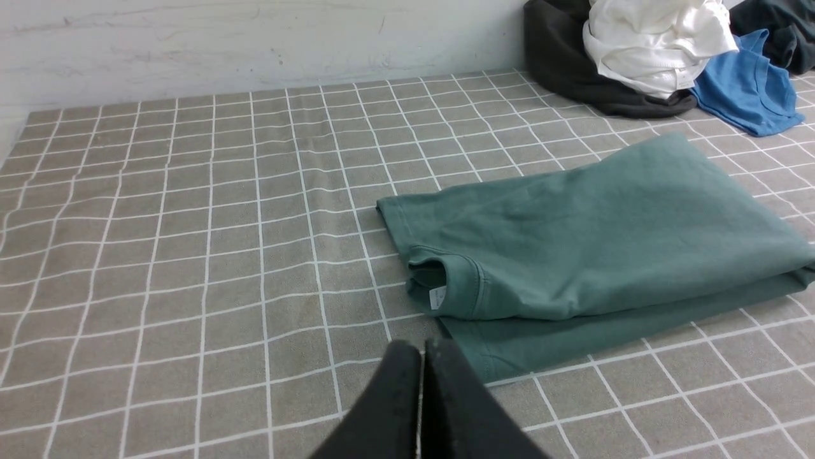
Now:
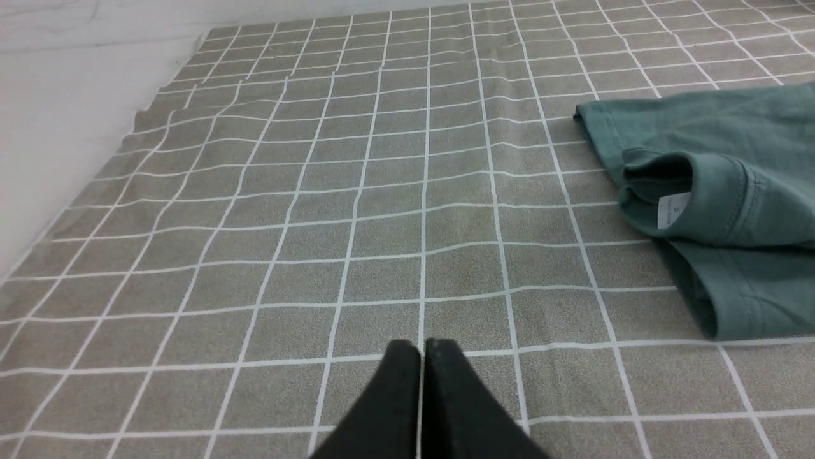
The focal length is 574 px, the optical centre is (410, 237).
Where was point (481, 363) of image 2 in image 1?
[316, 428]
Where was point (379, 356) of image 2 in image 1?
[238, 434]
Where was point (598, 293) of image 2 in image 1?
hidden
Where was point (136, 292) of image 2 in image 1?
[8, 409]
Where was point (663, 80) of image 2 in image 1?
[441, 170]
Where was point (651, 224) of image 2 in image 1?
[427, 305]
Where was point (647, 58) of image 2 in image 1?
[429, 149]
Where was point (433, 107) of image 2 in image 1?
[262, 199]
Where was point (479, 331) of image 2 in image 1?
[314, 402]
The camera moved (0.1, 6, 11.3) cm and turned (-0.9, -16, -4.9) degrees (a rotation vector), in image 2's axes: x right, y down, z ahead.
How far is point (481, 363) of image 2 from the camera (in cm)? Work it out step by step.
In image 1: (316, 428)
Lens distortion: small
Without the rotation = (316, 428) rotated by (0.9, 16, 4.9) degrees = (462, 414)
Disparity in y = 414 - 363 = 51 px
Pixels from centre = 414 - 237 = 177 px
Depth = (focal length * move down - pixels from centre * move ahead) / disparity = (574 * 6 - 177 * 11.3) / 51 = (3444 - 2000.1) / 51 = 1443.9 / 51 = 28.3 cm
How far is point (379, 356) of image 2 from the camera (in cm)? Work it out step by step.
In image 1: (238, 434)
Lens distortion: small
Without the rotation = (238, 434) rotated by (0.9, 16, 4.9) degrees = (389, 407)
Disparity in y = 407 - 356 = 51 px
Pixels from centre = 407 - 237 = 170 px
Depth = (focal length * move down - pixels from centre * move ahead) / disparity = (574 * 6 - 170 * 11.3) / 51 = (3444 - 1921) / 51 = 1523 / 51 = 29.9 cm
